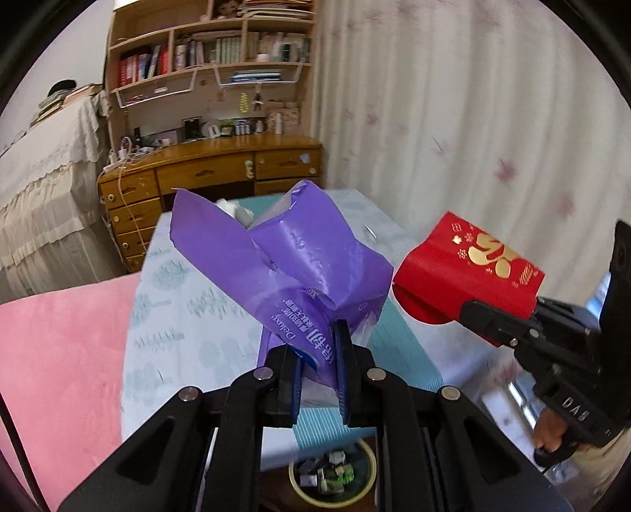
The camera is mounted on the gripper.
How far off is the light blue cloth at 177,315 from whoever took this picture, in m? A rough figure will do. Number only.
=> 0.36
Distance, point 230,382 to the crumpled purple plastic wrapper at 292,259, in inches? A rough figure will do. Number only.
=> 10
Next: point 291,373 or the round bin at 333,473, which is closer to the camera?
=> point 291,373
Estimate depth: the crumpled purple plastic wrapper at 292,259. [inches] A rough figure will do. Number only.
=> 4
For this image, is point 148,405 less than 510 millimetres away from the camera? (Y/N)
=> Y
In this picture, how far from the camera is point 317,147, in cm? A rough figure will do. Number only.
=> 111
